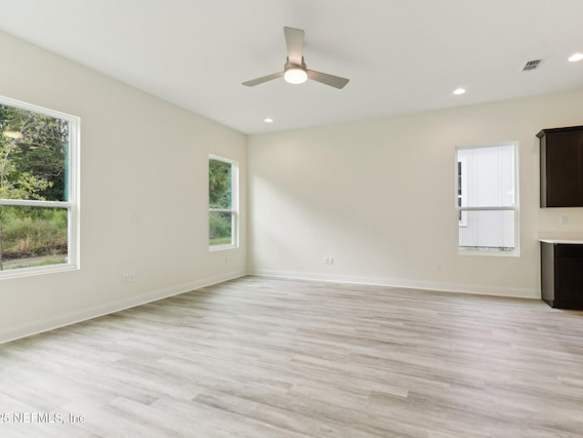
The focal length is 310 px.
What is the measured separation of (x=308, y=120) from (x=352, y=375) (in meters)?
4.43

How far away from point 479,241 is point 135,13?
5306 millimetres

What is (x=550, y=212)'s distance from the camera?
4.30 metres

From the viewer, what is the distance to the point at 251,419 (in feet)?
5.84

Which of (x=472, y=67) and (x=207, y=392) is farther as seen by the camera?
(x=472, y=67)

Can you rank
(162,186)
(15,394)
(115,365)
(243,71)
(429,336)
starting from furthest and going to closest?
(162,186) → (243,71) → (429,336) → (115,365) → (15,394)

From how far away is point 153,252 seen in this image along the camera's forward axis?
450cm

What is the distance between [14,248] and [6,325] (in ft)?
2.39

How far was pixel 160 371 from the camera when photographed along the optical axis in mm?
2337

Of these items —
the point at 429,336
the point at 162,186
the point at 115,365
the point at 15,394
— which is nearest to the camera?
the point at 15,394

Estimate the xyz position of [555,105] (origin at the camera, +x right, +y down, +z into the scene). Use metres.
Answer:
(3.77, -1.62, 4.25)

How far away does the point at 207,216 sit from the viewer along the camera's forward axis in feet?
18.1

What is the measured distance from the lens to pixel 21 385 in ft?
7.12

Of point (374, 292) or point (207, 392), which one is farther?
point (374, 292)

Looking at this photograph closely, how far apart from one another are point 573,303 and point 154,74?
597 cm

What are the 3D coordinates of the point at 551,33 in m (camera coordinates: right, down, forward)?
(2.43, -1.73, 2.79)

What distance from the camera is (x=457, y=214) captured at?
486 cm

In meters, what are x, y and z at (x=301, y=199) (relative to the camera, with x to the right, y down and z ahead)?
(0.21, -0.38, 6.02)

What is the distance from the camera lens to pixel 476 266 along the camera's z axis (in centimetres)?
470

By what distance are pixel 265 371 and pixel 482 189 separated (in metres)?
4.44

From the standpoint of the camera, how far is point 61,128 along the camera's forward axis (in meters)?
3.52

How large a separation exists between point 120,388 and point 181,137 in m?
3.82

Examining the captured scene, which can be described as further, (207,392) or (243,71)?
(243,71)
